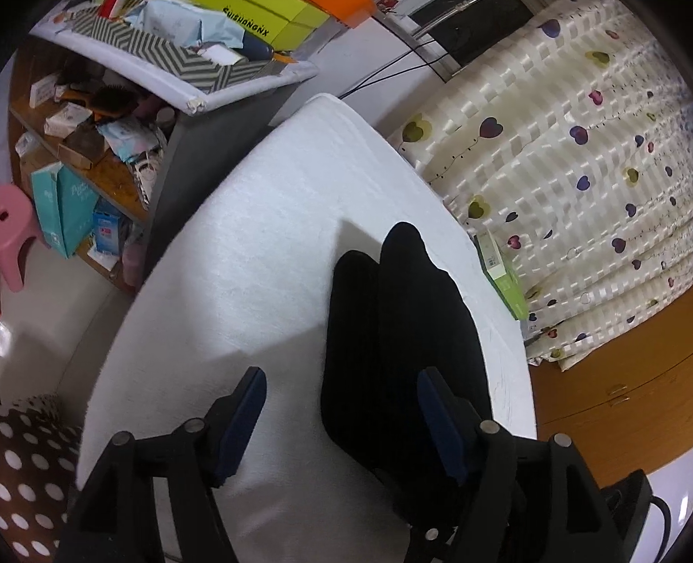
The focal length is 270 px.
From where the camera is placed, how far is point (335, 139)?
30.3cm

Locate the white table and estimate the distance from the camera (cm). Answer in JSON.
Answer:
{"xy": [256, 243], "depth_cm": 16.3}

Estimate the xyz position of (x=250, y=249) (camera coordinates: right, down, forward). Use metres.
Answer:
(-0.058, -0.020, 0.158)

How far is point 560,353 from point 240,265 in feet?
4.175

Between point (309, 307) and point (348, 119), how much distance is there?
340mm

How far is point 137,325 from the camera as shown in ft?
0.318

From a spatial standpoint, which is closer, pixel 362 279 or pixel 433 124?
pixel 362 279

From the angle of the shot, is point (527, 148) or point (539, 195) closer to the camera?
point (527, 148)

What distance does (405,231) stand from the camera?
0.231m

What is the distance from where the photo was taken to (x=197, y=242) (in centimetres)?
13.5

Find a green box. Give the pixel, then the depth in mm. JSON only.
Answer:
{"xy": [500, 274], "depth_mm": 548}

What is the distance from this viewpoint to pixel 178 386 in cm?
9.8

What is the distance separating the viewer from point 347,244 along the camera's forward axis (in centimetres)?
22.7

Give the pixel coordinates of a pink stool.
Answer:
(12, 225)

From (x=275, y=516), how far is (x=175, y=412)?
0.071 m

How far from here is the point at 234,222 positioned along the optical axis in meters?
0.157

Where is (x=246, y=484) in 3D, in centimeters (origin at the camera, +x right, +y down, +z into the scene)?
(-4.7, 9.4, 9.5)

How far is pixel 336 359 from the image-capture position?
0.160 m

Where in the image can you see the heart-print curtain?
(588,149)

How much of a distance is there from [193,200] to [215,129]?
208mm

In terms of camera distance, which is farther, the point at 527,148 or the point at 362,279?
the point at 527,148
